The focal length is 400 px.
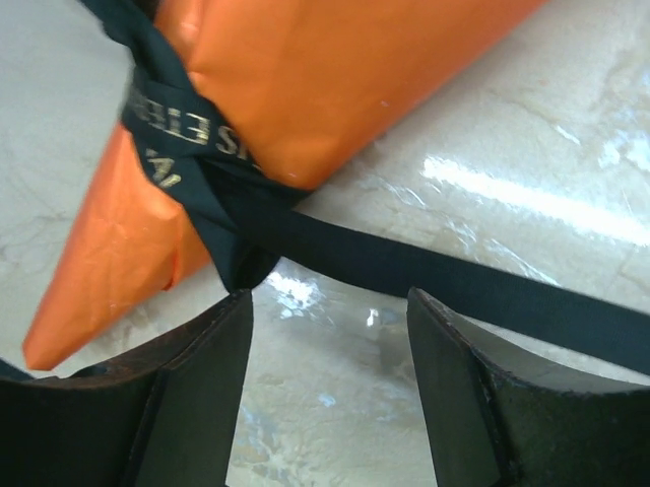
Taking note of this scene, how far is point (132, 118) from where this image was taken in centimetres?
14.9

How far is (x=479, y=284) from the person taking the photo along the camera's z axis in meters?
0.179

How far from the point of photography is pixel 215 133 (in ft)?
0.458

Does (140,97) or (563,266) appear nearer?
(140,97)

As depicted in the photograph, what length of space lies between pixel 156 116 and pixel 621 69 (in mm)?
184

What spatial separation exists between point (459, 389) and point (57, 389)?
0.247ft

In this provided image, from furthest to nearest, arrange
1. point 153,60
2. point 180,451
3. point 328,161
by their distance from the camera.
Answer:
point 328,161 → point 153,60 → point 180,451

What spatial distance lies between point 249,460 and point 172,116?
17.9cm

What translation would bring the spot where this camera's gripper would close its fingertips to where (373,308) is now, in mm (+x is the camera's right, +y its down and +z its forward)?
(21, 11, 44)

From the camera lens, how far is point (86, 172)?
0.236m

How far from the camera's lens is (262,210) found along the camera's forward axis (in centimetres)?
16.2

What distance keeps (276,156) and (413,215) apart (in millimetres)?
70

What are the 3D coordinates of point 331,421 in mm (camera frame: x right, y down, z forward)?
(-1, 87, 202)

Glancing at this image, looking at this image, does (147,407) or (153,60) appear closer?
(147,407)

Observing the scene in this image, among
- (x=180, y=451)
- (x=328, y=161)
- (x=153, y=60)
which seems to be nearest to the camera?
(x=180, y=451)

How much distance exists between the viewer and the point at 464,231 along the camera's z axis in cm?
18.1

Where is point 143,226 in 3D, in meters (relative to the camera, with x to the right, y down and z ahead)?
(-0.080, -0.010, 0.168)

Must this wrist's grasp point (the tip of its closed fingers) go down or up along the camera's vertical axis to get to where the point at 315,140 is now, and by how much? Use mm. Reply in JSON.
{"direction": "up", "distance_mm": 60}

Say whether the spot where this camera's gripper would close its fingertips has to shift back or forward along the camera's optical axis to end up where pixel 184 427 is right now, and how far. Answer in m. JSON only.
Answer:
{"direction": "back", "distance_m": 0.069}

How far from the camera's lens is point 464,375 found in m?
0.085

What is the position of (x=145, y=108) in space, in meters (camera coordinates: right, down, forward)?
(-0.067, -0.051, 0.142)

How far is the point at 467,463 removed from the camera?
0.084 metres

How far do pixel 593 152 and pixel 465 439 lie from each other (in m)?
0.141

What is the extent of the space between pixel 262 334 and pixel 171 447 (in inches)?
5.36

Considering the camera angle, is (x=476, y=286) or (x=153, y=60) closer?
(x=153, y=60)

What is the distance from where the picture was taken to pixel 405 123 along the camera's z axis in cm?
18.6

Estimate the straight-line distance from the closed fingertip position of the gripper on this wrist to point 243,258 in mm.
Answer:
41
